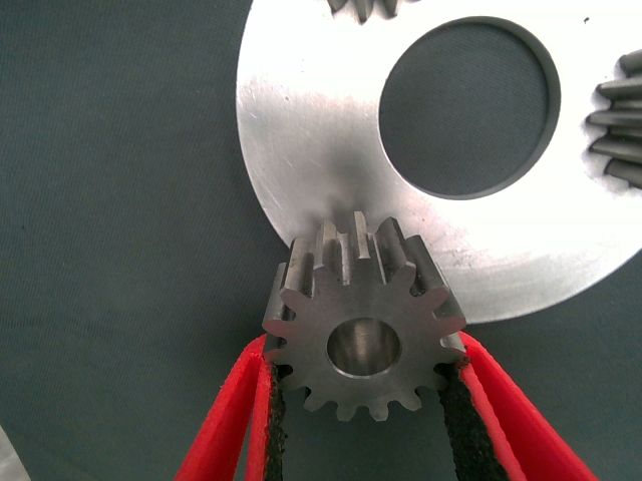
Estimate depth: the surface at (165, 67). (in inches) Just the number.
4.8
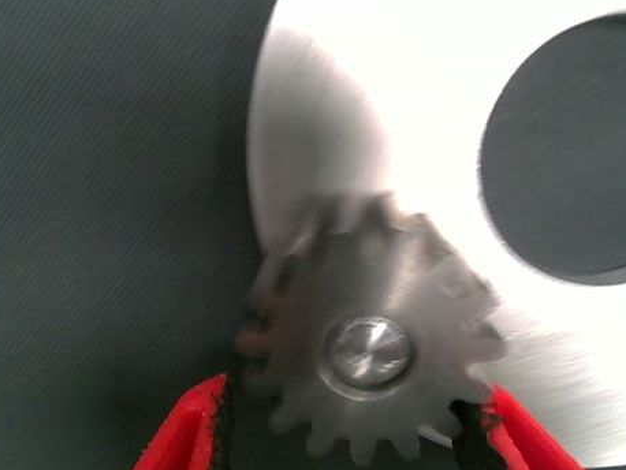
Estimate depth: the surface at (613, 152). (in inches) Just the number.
4.3
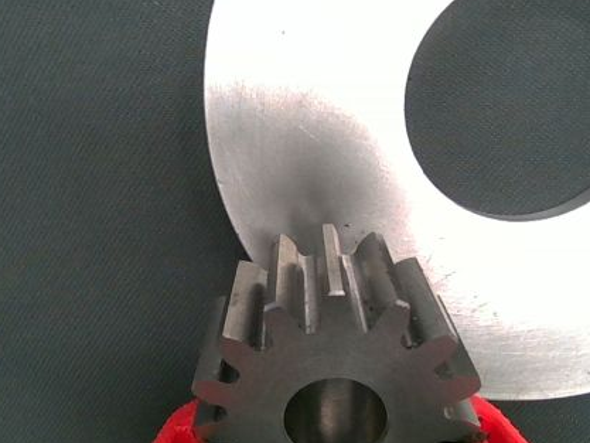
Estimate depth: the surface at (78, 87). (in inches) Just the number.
5.1
